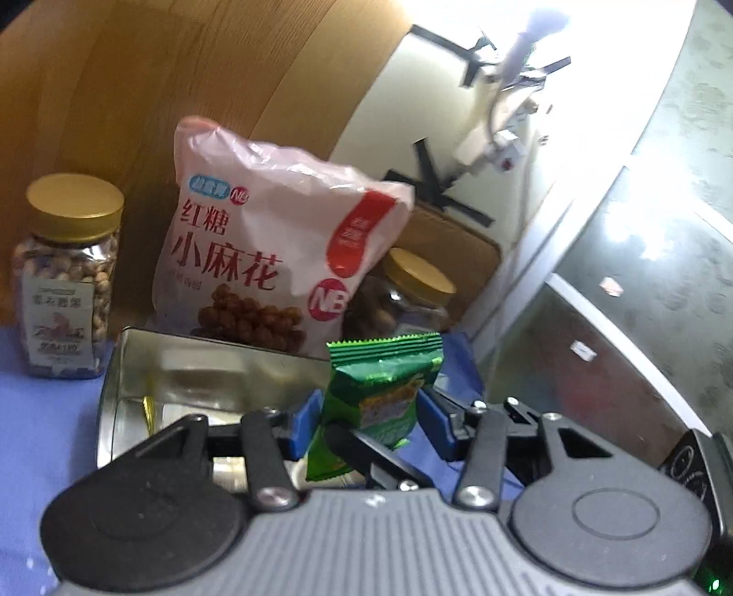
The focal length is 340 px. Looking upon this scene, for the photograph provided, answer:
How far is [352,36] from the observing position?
0.237 metres

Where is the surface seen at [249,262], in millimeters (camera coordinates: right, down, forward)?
(-104, -43, 268)

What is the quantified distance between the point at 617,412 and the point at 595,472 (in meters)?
0.524

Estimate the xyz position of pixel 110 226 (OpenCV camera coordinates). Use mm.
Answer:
(-193, -64, 187)

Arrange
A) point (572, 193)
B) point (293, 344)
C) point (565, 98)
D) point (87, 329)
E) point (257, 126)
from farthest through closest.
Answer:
point (572, 193)
point (565, 98)
point (293, 344)
point (257, 126)
point (87, 329)

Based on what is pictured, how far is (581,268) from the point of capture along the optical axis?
1.676ft

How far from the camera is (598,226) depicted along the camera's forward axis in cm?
48.9

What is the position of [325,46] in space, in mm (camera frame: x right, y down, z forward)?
(-45, -240, 233)

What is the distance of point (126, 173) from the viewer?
21.8 cm

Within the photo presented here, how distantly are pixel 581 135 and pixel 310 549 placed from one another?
709 mm

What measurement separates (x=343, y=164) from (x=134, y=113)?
8.62 inches

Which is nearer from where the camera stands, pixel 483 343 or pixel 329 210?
pixel 329 210

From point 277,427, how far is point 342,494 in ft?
0.132

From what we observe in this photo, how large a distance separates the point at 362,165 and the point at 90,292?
0.293m

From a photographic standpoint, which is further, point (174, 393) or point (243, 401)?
point (243, 401)

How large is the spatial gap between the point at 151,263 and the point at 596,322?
0.626 m

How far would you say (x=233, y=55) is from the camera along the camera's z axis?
202 mm

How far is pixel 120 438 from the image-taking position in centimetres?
19.7

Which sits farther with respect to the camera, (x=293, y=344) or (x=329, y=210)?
(x=293, y=344)

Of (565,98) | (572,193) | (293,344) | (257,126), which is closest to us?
(257,126)

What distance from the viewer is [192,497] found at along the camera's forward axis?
55mm

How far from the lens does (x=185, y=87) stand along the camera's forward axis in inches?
7.90

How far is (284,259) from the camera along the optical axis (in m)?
0.284
